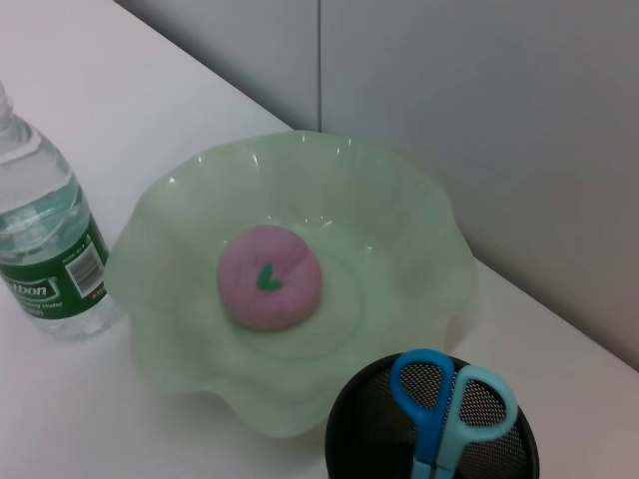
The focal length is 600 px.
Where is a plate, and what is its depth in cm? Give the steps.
Position in the image: (399, 200)
Endpoints: (140, 362), (434, 181)
Size in pixels = √((434 - 140)² + (362 - 181)²) = 345 px
Physical size ≈ 21.3 cm
Depth = focal length × physical size / size in pixels = 600 × 21.3 / 345 = 37.0 cm
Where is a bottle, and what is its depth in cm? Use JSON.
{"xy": [40, 250], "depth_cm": 31.8}
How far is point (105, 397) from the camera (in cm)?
36.1
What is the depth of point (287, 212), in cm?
43.8
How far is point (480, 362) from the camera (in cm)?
37.7
